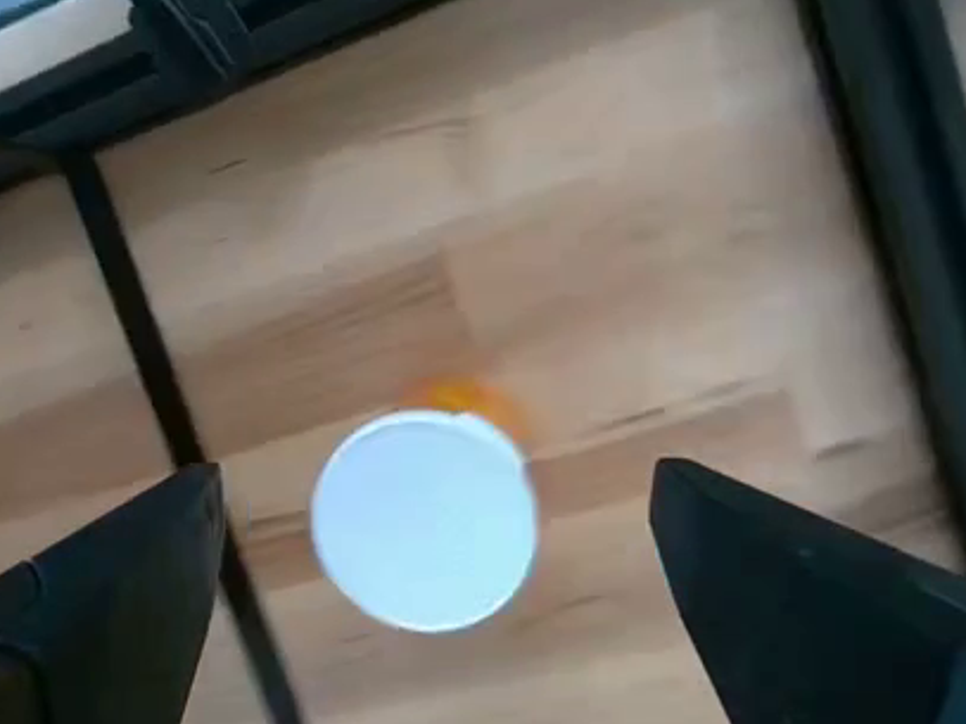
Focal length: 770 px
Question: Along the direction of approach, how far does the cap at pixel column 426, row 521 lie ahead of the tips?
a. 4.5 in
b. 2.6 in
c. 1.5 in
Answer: c.

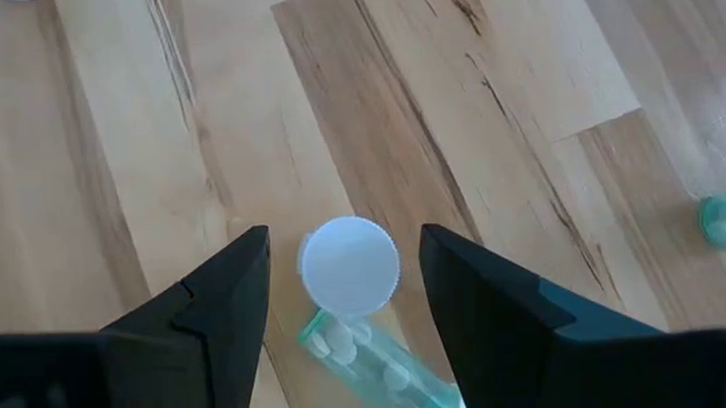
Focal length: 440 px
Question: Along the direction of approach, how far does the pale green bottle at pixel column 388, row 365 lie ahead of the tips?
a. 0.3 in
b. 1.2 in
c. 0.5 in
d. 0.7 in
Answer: b.

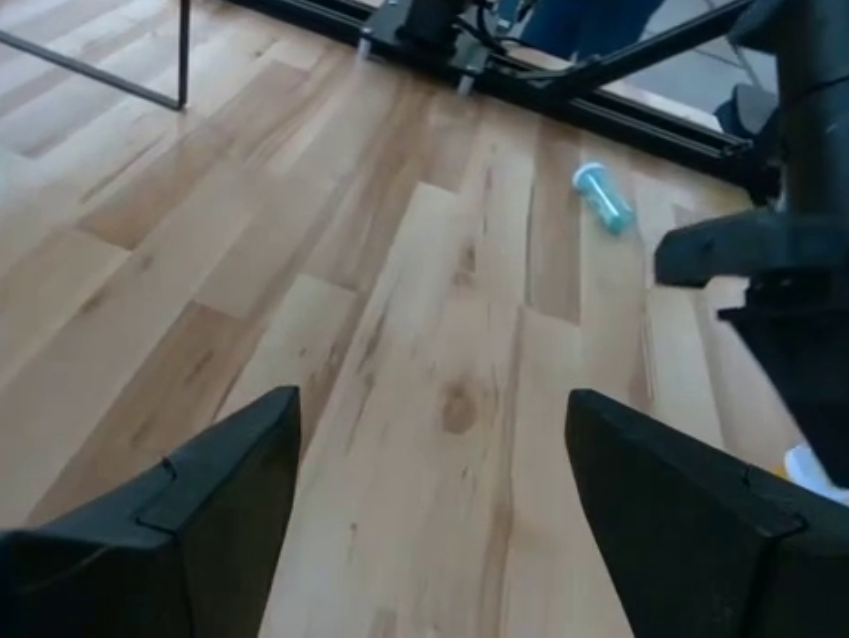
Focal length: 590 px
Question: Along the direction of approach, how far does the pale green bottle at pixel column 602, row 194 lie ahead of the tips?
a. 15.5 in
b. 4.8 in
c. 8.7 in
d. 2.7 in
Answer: a.

